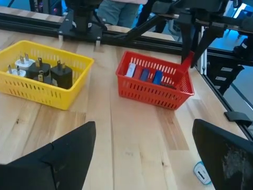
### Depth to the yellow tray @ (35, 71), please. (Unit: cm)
30.2 cm.

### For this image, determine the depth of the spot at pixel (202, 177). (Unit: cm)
24.2 cm.

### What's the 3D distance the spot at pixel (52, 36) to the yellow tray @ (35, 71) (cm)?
25.1 cm.

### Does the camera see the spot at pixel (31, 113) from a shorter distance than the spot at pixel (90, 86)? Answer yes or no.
Yes.

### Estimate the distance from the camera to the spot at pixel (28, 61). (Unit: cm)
33.5 cm.

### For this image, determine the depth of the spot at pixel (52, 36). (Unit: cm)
50.7 cm.

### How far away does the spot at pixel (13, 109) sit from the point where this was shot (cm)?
28.2 cm.

